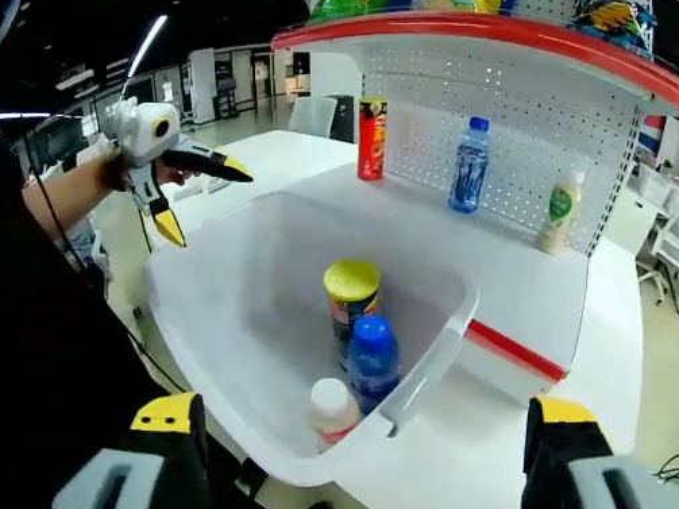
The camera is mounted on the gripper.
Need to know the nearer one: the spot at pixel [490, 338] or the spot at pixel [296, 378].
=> The spot at pixel [490, 338].
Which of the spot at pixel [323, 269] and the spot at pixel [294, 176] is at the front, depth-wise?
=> The spot at pixel [323, 269].
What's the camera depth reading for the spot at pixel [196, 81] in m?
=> About 5.42m.
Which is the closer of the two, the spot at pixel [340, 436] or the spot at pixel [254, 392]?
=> The spot at pixel [340, 436].
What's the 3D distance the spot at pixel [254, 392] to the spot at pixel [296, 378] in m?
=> About 0.08m.
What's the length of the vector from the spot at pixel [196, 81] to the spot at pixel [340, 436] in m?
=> About 7.70m.
